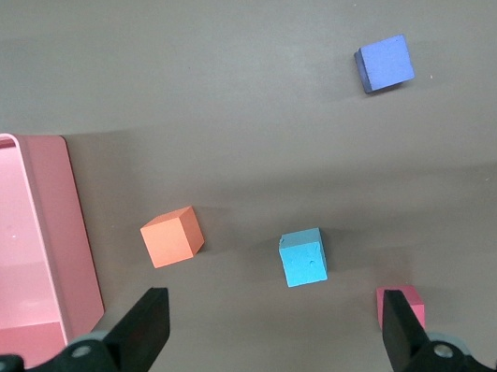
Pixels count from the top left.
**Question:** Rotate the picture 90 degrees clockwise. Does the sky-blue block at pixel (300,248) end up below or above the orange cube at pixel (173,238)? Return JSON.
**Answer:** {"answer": "below"}

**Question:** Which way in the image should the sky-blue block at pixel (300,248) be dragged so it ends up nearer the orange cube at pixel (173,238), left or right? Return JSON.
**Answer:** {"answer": "left"}

